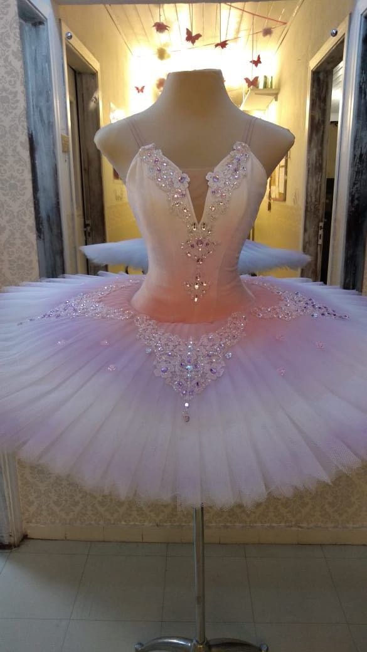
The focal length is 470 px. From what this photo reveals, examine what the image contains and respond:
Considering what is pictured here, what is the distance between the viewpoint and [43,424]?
2.54 feet

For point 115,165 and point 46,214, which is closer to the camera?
point 115,165

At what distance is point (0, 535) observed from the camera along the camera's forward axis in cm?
161

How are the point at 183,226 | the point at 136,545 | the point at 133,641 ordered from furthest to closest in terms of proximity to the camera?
the point at 136,545 > the point at 133,641 > the point at 183,226

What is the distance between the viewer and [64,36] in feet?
4.45

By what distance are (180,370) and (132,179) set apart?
0.46 meters

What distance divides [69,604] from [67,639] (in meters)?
0.12

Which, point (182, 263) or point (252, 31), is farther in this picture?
point (252, 31)

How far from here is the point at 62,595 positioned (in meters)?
1.44

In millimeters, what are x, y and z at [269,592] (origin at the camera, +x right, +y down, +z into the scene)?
(263, 817, 1452)

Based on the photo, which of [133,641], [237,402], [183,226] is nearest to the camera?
[237,402]

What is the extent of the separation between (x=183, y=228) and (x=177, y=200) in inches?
2.3

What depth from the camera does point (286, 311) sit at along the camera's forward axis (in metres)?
1.05

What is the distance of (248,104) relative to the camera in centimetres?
128

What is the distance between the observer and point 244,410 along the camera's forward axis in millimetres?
767

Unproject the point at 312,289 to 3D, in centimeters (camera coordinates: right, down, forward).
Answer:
(35, -10, 129)

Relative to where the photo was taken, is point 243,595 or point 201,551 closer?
point 201,551

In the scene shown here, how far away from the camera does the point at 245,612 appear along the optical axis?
139cm

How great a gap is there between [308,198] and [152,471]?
1039mm

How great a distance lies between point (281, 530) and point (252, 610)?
0.99 ft

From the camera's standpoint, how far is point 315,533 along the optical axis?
163 centimetres

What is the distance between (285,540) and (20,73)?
1680 millimetres

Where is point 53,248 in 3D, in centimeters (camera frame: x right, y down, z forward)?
(-40, -24, 146)
